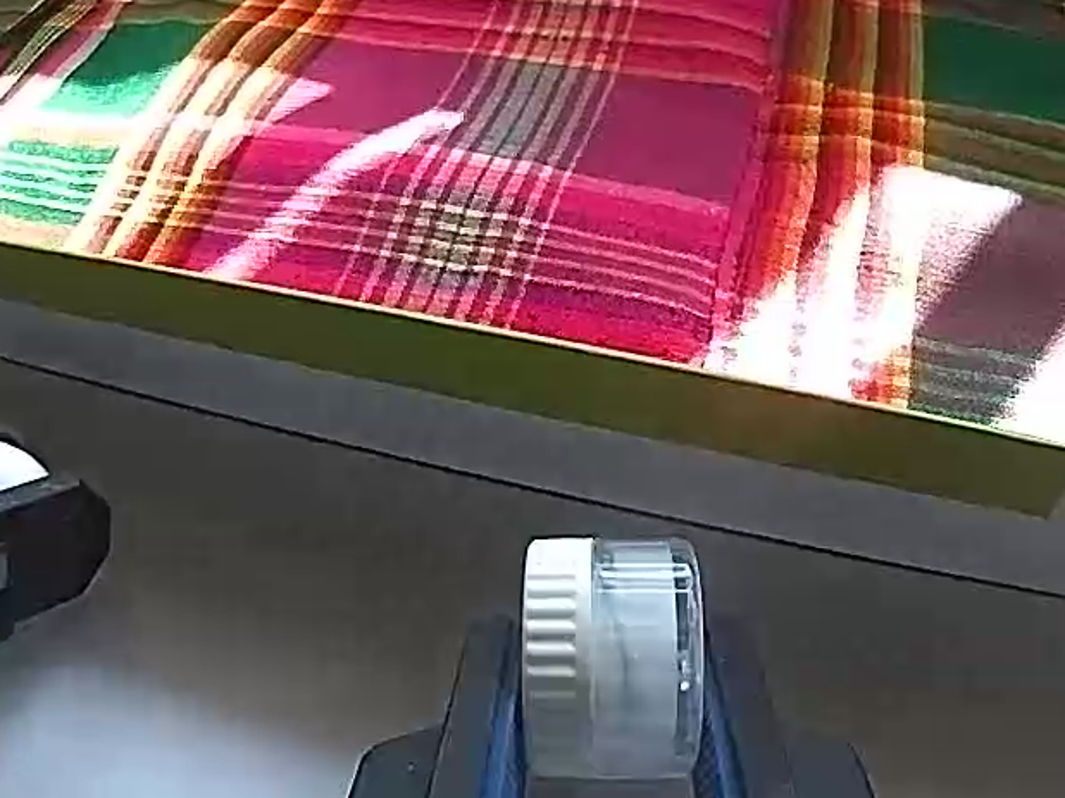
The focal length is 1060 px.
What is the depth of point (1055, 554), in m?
0.128
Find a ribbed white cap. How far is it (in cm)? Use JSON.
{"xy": [614, 654], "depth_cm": 10.2}
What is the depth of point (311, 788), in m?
0.128
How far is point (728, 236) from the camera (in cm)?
18.3
